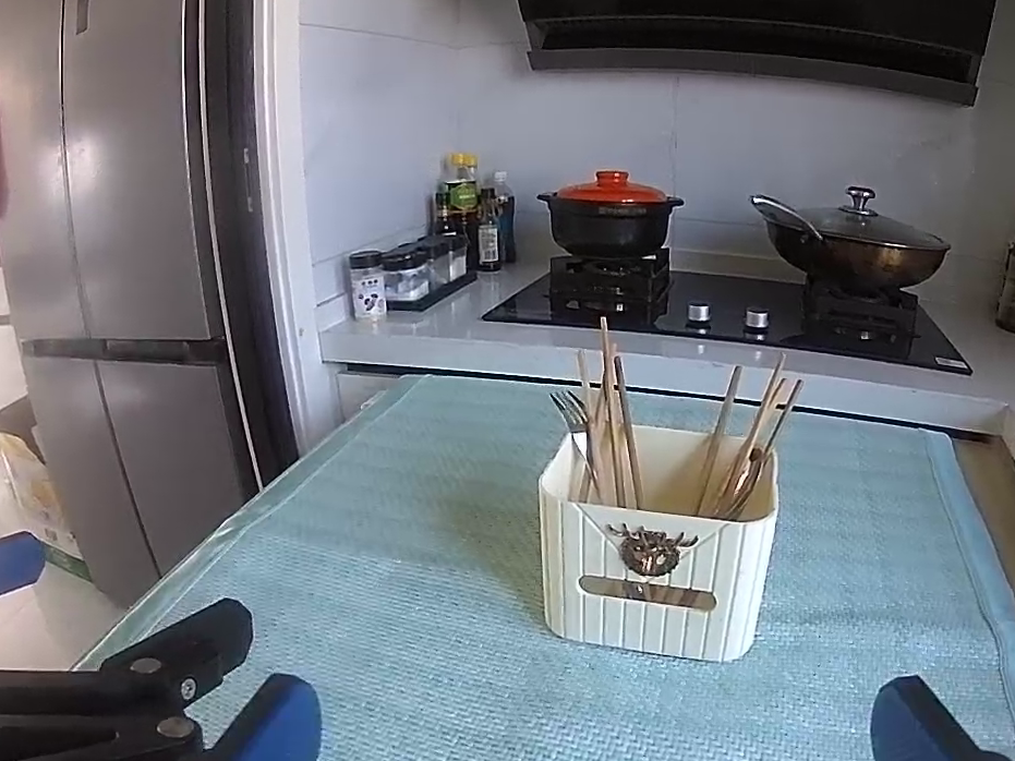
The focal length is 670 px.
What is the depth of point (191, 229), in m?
0.888
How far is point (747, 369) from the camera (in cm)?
84.7
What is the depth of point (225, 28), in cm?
69.4
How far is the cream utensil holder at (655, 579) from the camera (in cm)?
45.2
